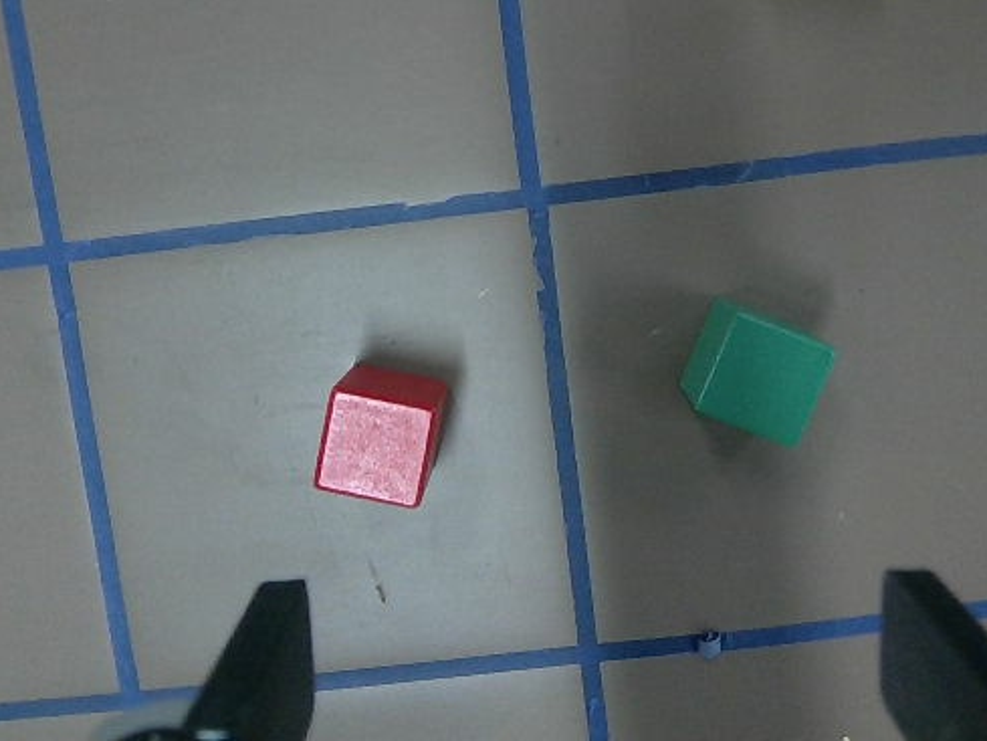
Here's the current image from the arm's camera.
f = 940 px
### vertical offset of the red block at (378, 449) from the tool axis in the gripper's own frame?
Move the gripper 5.2 cm down.

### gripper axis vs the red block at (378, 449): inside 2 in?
No.

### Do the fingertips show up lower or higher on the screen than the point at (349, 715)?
In the photo, the fingertips appear higher than the point at (349, 715).

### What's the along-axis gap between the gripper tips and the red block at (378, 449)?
24.1 cm ahead.

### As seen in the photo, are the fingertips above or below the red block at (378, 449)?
In the photo, the fingertips are below the red block at (378, 449).

